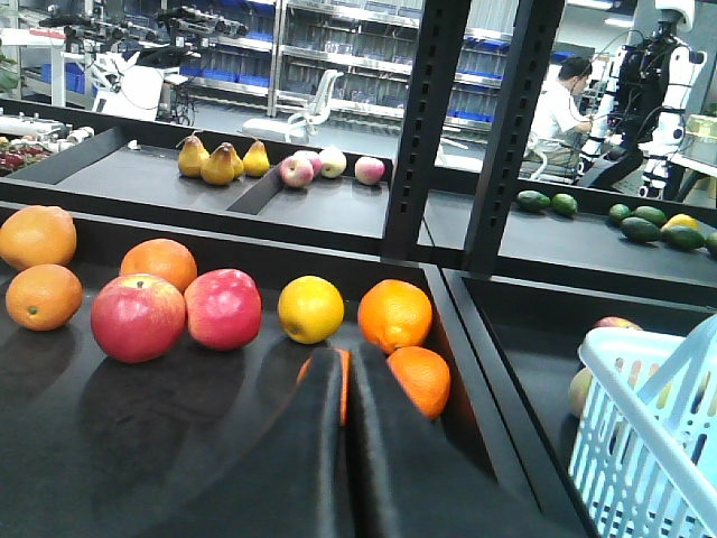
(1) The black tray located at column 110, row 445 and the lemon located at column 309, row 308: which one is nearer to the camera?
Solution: Comparing the black tray located at column 110, row 445 with the lemon located at column 309, row 308, the nearer to the camera is the black tray.
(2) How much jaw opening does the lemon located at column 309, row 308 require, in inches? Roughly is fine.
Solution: Side to side, the width of the lemon located at column 309, row 308 is about 3 in.
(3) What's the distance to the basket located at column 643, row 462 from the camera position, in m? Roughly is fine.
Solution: From where the picture was taken, the basket located at column 643, row 462 is about 0.40 m away.
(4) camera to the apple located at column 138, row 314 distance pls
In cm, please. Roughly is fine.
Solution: Along the camera's viewing axis, the apple located at column 138, row 314 is 57 cm out.
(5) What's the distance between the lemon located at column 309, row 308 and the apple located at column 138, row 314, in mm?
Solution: The segment joining the lemon located at column 309, row 308 and the apple located at column 138, row 314 has a length of 194 mm.
